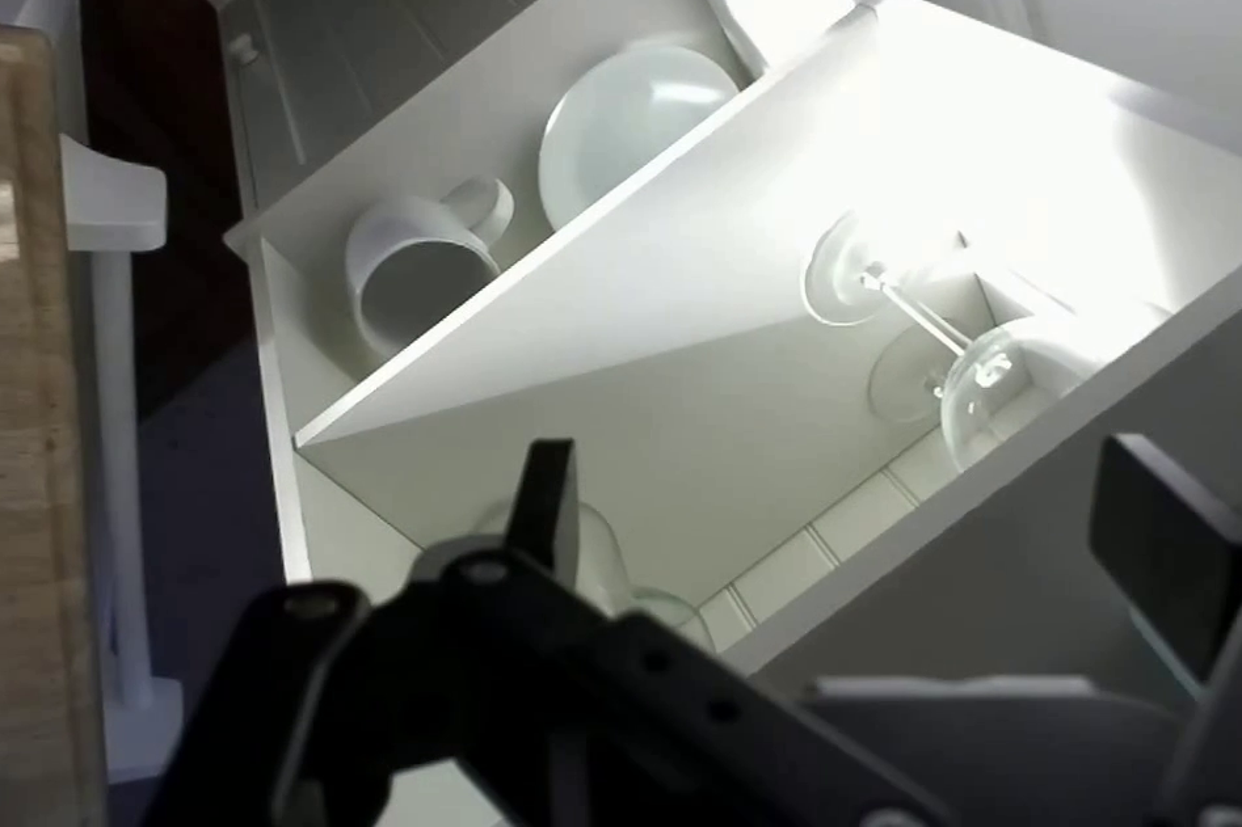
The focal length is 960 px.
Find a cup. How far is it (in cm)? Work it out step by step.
Location: (419, 261)
Edges: (350, 304), (506, 189)
Size in pixels = √((506 - 350)² + (304 - 189)²) = 194 px
Physical size ≈ 12.8 cm
Distance = focal length × physical size / size in pixels = 960 × 12.8 / 194 = 63.3 cm
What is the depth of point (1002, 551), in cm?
28.1
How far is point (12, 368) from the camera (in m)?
0.571
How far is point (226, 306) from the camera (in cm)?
162.1
